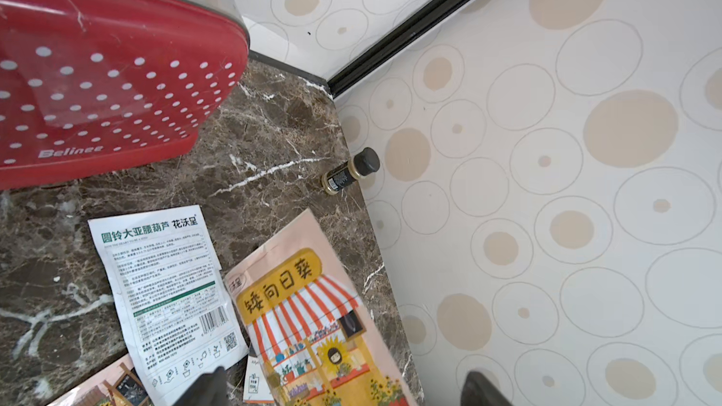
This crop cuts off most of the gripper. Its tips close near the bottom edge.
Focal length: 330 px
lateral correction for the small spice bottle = 3.6 cm right
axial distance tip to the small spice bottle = 43.6 cm
